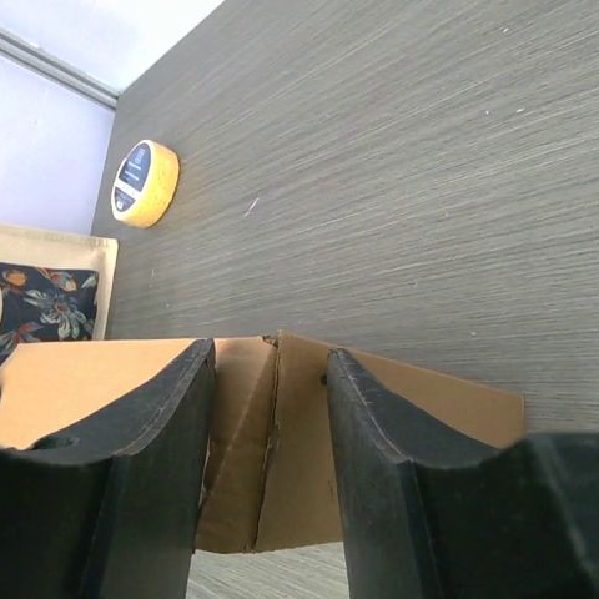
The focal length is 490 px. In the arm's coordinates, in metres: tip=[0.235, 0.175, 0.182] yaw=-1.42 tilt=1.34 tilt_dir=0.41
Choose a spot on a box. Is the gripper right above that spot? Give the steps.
Box: pixel (270, 474)
Going straight down, the gripper lands at: (269, 358)
Error right in the image ≈ 0.000 m
Error up in the image ≈ -0.033 m
Image right, in the arm's axes = (cos(yaw), sin(yaw)) = (cos(-1.42), sin(-1.42)) = (0.150, -0.989)
Image up, in the arm's axes = (-sin(yaw), cos(yaw)) = (0.989, 0.150)
Move = error right · image right + error up · image up = 0.000 · (0.150, -0.989) + (-0.033) · (0.989, 0.150) = (-0.033, -0.005) m
New position = tip + move = (0.235, 0.175) + (-0.033, -0.005) = (0.202, 0.170) m
Length of the move = √((-0.033)² + (-0.005)²) = 0.033 m
Lined up (within 0.02 m)? 0.033 ≥ 0.02, so no
